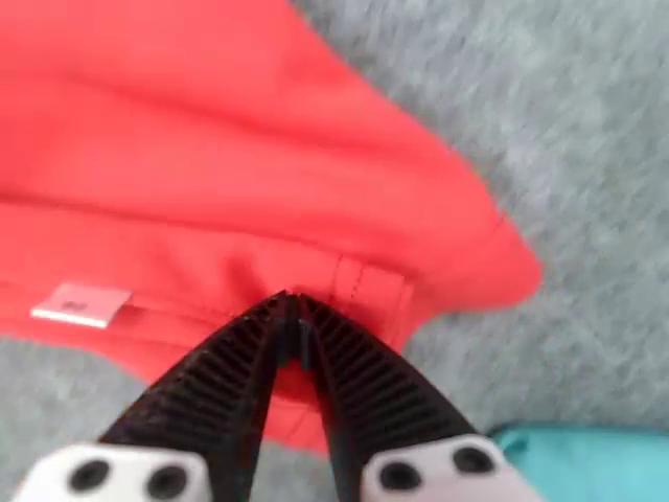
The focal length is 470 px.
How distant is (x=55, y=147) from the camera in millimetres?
140

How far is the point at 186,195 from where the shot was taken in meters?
0.143

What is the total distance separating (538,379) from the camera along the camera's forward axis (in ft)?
0.606

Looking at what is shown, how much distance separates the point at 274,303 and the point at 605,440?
0.140 m

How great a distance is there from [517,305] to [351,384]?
98 mm

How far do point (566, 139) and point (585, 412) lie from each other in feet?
0.371

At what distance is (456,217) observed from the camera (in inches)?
5.44

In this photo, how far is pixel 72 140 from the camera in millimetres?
139

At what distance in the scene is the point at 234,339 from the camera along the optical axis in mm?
110

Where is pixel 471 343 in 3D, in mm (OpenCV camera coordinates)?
(53, 37, 177)

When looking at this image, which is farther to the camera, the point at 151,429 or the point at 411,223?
the point at 411,223

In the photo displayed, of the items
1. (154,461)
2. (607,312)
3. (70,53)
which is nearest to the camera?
(154,461)

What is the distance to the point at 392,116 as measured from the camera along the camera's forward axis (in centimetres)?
13.5

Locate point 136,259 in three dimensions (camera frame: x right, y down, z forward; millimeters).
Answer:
(-60, 5, 147)

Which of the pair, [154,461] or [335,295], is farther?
[335,295]

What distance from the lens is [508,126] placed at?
147mm

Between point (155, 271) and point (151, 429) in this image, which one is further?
point (155, 271)

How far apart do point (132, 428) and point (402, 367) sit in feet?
0.176

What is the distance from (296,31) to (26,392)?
16.2 cm

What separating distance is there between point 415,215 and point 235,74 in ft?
0.210

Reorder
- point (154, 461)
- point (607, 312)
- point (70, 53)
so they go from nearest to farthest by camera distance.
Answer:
point (154, 461), point (70, 53), point (607, 312)

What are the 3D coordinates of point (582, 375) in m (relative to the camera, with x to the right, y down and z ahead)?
(0.099, 0.051, 0.185)

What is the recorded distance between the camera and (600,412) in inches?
7.58
